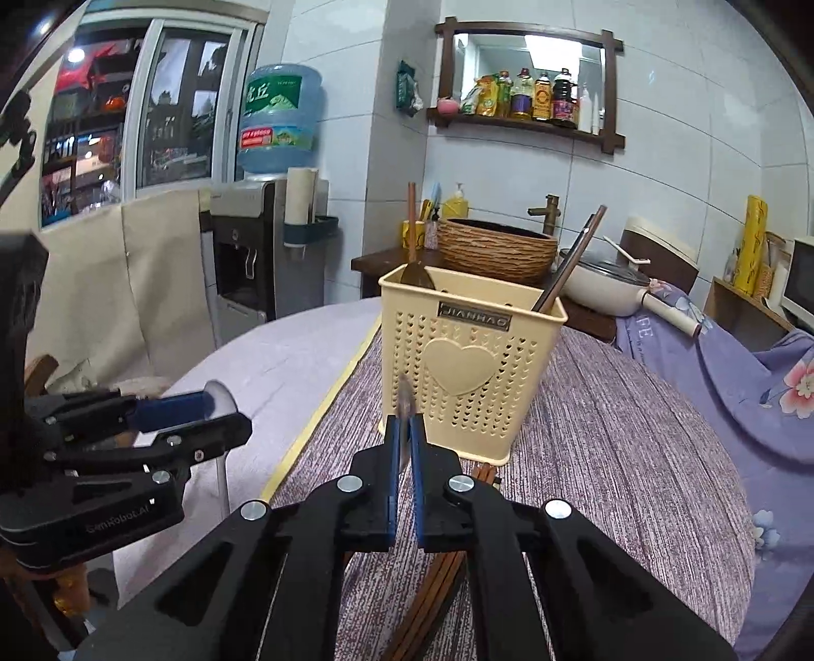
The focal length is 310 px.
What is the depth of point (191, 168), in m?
0.793
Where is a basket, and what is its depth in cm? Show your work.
Pixel: (470, 342)
Edge pixels: (382, 323), (536, 388)
Apparent size = √((536 − 382)² + (388 − 323)²) = 167 px
Real size ≈ 13.3 cm
Depth = focal length × real size / apparent size = 310 × 13.3 / 167 = 24.7 cm
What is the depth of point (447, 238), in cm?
85.2
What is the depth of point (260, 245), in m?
0.822
